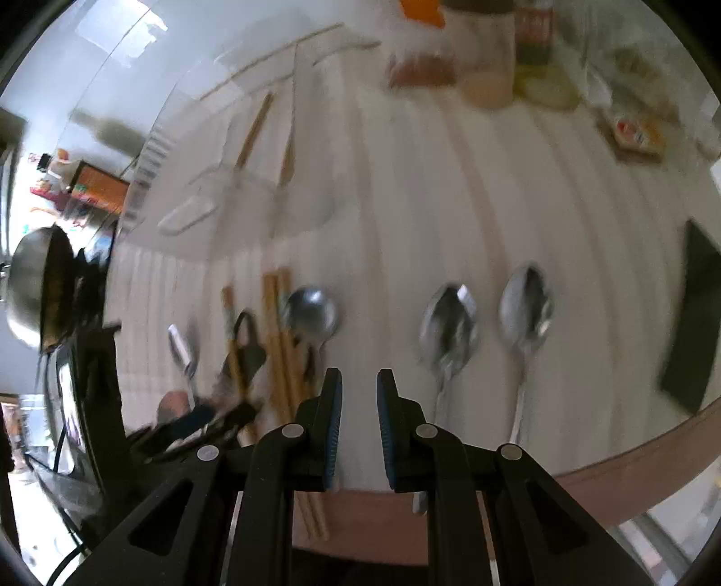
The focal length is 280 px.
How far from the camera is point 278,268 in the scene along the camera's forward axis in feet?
0.75

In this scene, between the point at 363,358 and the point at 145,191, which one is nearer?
the point at 363,358

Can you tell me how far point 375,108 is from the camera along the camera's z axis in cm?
22.0

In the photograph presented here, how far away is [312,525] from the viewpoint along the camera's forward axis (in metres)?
0.19

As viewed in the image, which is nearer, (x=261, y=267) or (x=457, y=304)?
(x=457, y=304)

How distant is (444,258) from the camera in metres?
0.18

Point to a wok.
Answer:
(36,293)

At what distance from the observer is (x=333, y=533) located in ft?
0.60

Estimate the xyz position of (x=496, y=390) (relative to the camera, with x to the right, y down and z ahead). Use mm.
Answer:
(90, 55, 161)

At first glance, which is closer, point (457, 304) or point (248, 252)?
point (457, 304)

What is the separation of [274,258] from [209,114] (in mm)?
320

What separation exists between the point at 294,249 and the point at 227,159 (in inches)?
7.15

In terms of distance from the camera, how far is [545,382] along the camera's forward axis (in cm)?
14.9

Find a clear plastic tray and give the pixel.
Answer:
[233,194]

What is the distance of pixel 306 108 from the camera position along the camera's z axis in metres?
0.25

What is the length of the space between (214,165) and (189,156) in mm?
95

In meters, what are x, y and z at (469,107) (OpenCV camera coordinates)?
(0.100, -0.180, 0.188)

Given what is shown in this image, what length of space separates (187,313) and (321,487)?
27.9 cm

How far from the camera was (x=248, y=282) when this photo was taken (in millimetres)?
241
